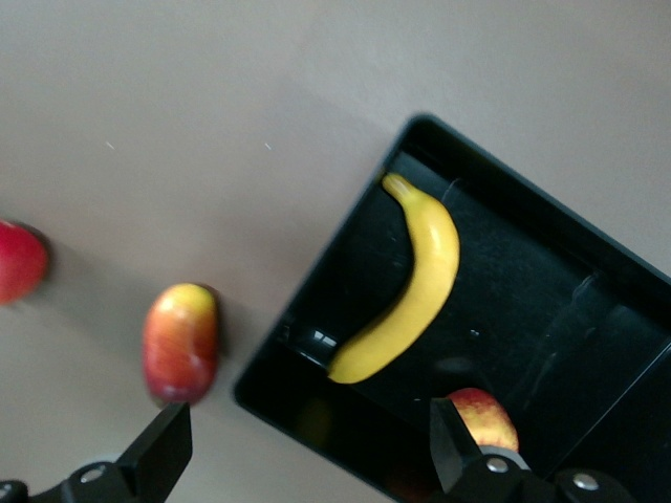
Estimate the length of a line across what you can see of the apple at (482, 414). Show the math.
Real span: about 5.6 cm
Edges: (466, 389), (504, 447)
Apparent span = sqrt((504 - 466)^2 + (447 - 389)^2) = 69 px
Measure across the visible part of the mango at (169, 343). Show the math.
Real span: about 6.5 cm
Edges: (142, 343), (218, 343)
Apparent span = 218 - 142 = 76 px
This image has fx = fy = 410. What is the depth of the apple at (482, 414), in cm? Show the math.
Distance = focal length * real span / apparent span = 410 * 5.6 / 69 = 33.3 cm
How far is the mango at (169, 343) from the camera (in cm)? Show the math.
Distance = focal length * real span / apparent span = 410 * 6.5 / 76 = 35.1 cm
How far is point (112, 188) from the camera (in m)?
0.372
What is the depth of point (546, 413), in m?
0.390
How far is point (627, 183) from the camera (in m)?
0.340
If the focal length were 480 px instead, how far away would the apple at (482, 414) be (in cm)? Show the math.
Distance = focal length * real span / apparent span = 480 * 5.6 / 69 = 39.0 cm
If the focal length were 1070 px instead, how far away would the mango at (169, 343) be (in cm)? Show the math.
Distance = focal length * real span / apparent span = 1070 * 6.5 / 76 = 91.5 cm
